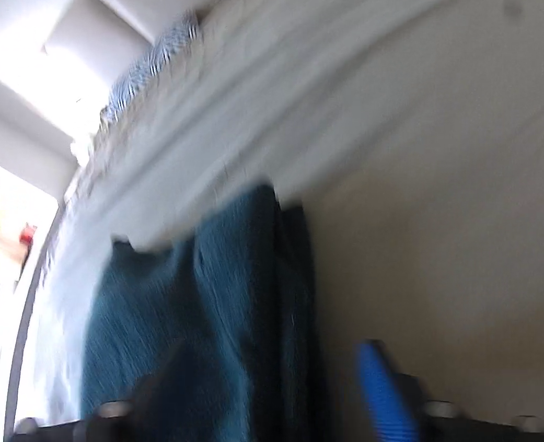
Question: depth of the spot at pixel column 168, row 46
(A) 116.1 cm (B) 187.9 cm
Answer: A

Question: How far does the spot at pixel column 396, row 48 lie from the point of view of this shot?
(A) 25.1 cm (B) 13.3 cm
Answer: A

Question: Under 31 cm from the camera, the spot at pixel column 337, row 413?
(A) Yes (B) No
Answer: A

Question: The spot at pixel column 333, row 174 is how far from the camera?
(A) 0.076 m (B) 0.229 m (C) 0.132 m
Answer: B

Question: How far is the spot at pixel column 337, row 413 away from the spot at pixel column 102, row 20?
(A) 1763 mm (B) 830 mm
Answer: A

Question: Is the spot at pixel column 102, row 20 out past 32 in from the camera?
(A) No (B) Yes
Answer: B

